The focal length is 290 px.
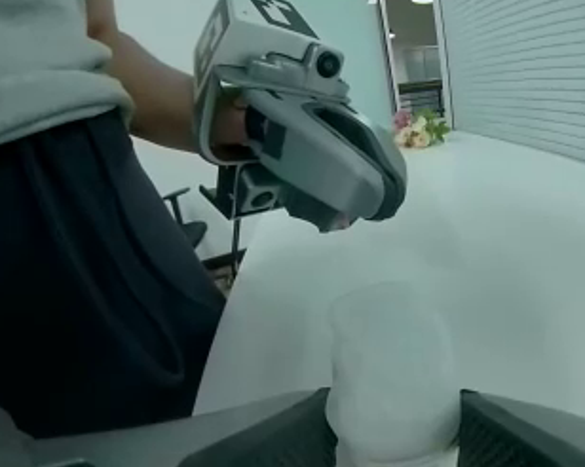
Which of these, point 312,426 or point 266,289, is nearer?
point 312,426

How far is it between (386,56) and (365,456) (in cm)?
179.1

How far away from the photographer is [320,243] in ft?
1.164

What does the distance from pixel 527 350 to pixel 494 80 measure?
686 mm

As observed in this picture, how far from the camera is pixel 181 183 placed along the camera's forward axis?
1785mm

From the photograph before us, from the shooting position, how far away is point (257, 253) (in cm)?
38.5

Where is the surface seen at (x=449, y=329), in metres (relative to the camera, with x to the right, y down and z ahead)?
(0.108, 0.070, 0.175)

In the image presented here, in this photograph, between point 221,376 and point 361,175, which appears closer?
point 361,175

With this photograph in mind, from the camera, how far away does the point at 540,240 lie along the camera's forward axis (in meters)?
0.209

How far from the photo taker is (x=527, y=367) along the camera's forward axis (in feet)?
0.405

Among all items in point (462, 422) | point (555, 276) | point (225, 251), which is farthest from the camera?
point (225, 251)

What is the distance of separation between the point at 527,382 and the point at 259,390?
176 millimetres

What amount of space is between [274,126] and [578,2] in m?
0.549

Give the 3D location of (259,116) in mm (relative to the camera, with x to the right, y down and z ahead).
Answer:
(-21, -66, 165)

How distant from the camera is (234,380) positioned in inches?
8.16

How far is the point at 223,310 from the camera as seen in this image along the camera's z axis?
0.306 m

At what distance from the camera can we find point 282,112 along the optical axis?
15.3 centimetres

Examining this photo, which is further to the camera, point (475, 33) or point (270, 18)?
point (475, 33)

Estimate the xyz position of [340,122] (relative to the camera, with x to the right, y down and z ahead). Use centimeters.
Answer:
(3.1, -7.8, 19.4)

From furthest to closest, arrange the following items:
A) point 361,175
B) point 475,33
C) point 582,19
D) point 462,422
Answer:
point 475,33
point 582,19
point 361,175
point 462,422

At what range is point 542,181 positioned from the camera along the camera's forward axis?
30.8 cm

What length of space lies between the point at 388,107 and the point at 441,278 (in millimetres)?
1593

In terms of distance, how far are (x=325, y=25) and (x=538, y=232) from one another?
5.398 ft
